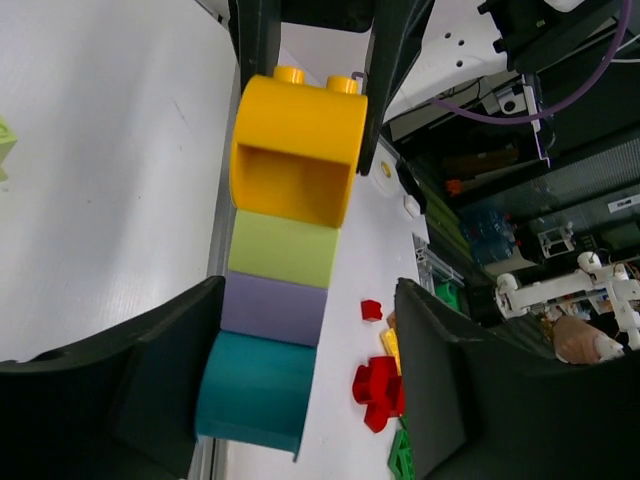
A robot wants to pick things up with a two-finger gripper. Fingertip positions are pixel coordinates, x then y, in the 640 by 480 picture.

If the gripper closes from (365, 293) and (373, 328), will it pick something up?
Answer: Yes

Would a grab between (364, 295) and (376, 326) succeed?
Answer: Yes

